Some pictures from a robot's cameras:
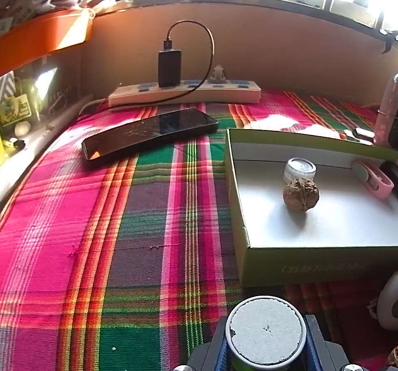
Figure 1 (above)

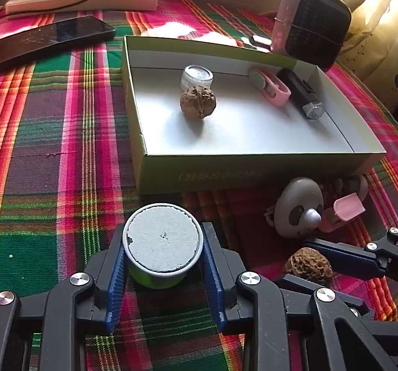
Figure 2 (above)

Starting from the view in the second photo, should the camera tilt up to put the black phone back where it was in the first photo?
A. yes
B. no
A.
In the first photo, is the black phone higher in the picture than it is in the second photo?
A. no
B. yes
A.
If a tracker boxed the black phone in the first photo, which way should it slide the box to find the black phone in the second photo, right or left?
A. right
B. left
B.
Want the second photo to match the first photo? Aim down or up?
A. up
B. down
A.
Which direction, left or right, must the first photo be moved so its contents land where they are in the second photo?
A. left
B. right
A.
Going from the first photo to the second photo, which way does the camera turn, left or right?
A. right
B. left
A.
